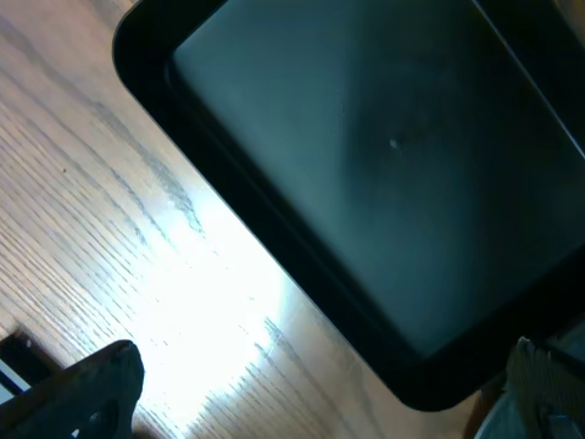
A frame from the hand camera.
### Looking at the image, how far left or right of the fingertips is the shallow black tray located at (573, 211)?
right by 6.2 inches

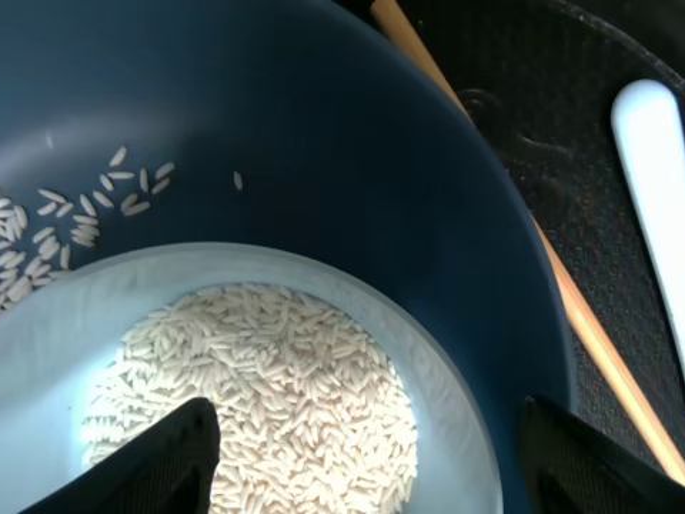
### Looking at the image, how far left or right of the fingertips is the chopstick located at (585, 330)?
right by 2.8 inches

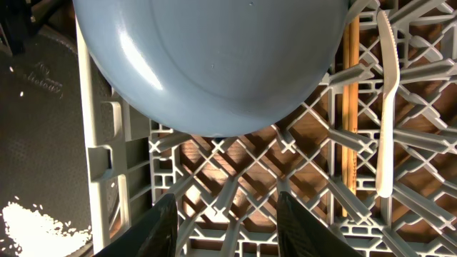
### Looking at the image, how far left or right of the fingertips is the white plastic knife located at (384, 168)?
right by 5.8 inches

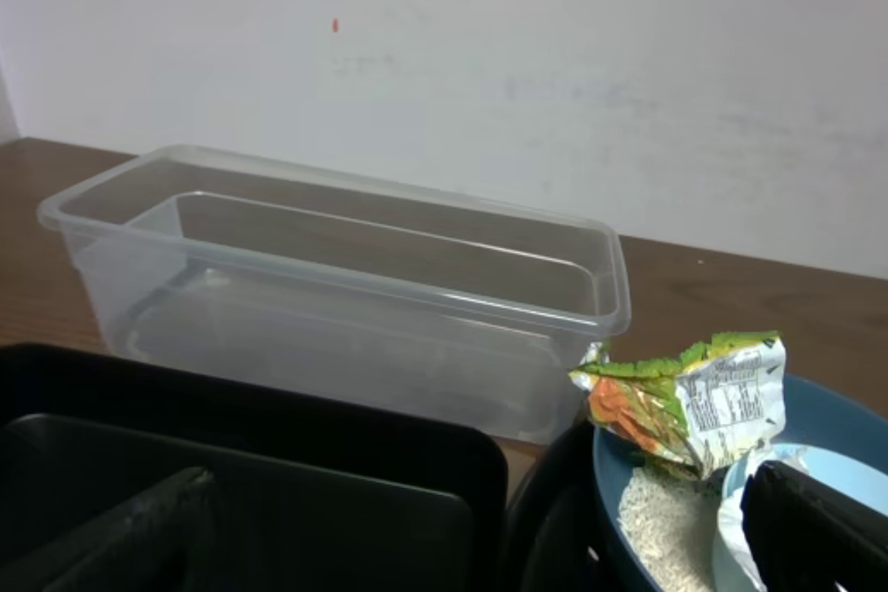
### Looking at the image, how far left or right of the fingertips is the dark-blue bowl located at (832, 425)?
right by 8.2 inches

